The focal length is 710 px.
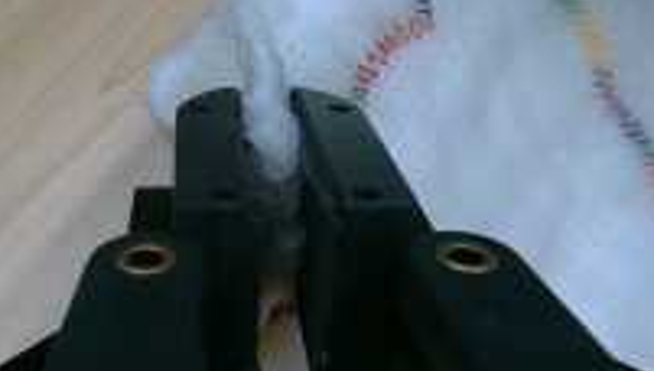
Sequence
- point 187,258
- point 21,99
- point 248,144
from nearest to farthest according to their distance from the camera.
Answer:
point 187,258 < point 248,144 < point 21,99

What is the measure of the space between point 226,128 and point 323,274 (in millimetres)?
24

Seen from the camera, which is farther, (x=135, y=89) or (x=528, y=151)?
(x=135, y=89)

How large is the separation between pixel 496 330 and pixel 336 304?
21mm

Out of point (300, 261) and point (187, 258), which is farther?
point (300, 261)

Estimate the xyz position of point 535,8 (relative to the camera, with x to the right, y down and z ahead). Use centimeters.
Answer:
(4.2, -3.7, 15.4)

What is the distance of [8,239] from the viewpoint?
0.596 ft

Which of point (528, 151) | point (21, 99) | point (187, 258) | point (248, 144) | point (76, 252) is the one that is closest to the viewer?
point (187, 258)

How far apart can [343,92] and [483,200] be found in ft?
0.141

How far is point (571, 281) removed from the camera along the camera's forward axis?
0.546 feet

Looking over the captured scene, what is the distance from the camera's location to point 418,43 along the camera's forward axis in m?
0.136

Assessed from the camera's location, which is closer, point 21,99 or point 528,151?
point 528,151

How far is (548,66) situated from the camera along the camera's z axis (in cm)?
16.0

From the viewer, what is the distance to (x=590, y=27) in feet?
0.537

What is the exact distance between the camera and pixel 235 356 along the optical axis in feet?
0.279

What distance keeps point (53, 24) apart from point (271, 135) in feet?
0.512

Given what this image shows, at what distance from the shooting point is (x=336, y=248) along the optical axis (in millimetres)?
80

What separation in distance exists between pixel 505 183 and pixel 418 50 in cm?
3.4

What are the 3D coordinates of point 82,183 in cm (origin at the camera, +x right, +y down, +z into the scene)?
(-6.9, 0.0, 19.3)

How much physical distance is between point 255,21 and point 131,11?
137 millimetres

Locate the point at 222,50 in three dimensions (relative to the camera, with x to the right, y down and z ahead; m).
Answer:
(-0.017, -0.022, 0.113)

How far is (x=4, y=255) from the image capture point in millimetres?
179

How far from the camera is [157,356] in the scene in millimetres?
60
